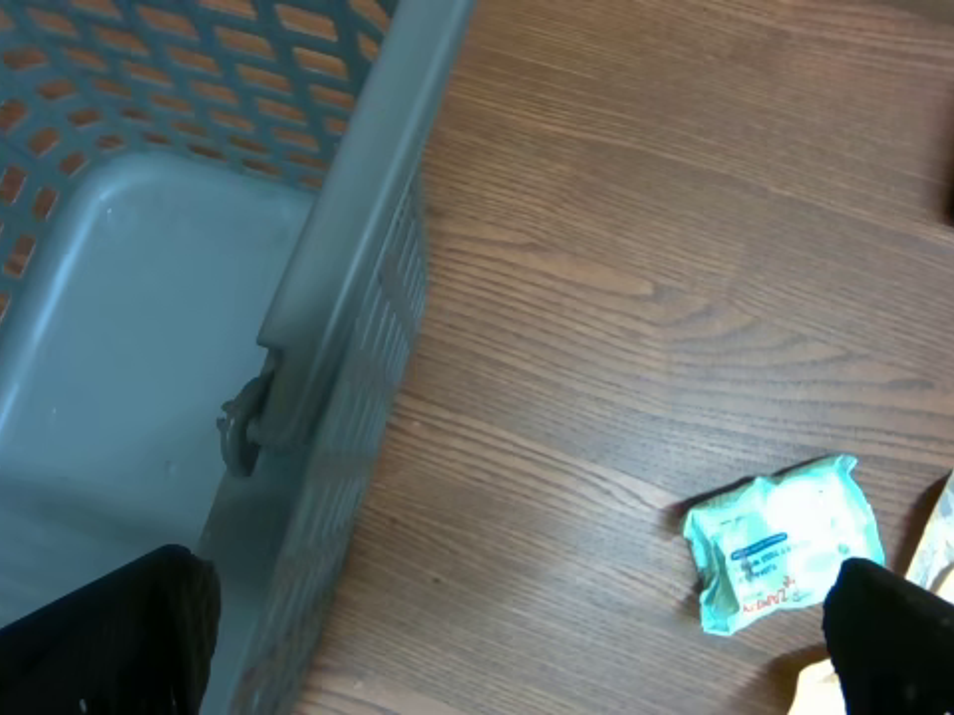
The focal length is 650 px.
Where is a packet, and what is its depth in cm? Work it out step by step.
Pixel: (776, 533)
Edge pixels: (699, 570), (873, 514)
Size in the image = √((873 − 699)² + (570 − 514)²) = 183 px
Physical size ≈ 10.6 cm
Depth = focal length × physical size / size in the image = 650 × 10.6 / 183 = 37.7 cm
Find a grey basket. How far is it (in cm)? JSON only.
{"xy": [122, 219], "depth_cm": 39.9}
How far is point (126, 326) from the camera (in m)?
0.389
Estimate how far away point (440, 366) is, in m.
0.408
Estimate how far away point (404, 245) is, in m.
0.286
